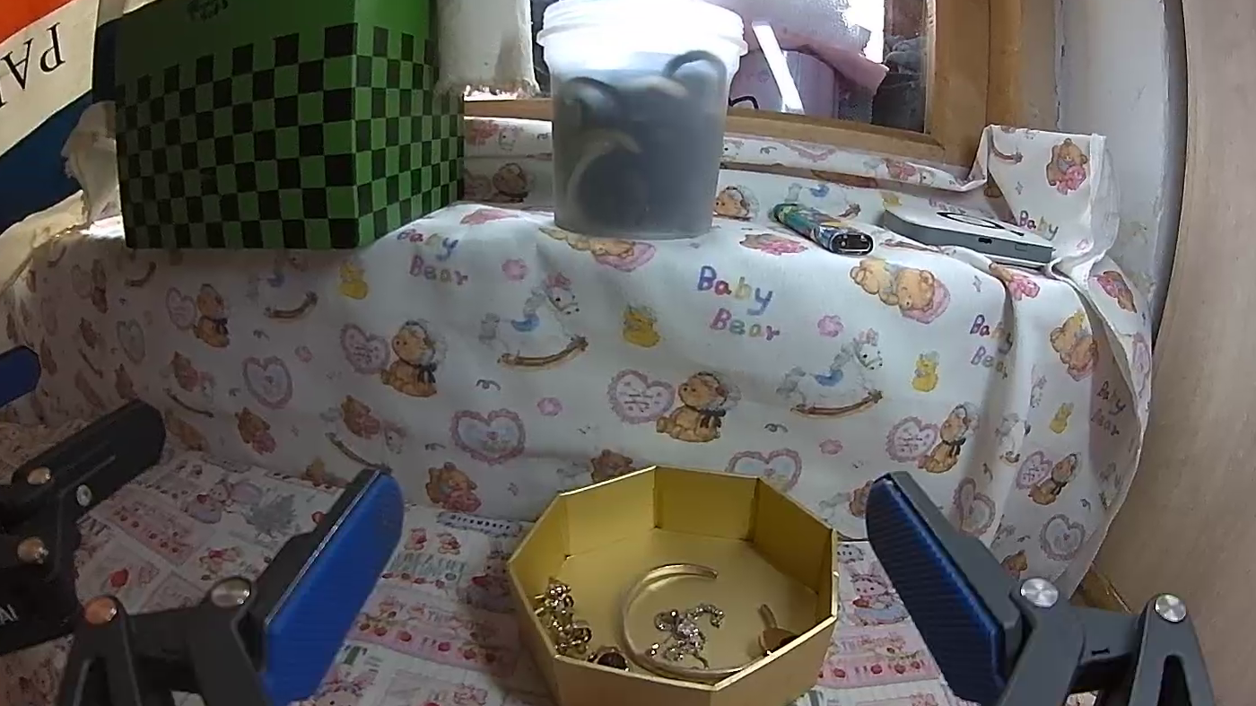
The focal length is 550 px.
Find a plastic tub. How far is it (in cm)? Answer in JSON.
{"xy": [641, 68], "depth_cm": 20.8}
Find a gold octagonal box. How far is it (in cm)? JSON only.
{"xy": [597, 538], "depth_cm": 24.2}
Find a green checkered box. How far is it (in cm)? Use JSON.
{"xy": [283, 113], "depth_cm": 18.1}
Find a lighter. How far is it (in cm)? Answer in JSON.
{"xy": [826, 230], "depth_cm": 24.0}
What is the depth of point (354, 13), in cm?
16.8
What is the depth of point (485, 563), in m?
0.229
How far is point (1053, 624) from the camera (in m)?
0.051
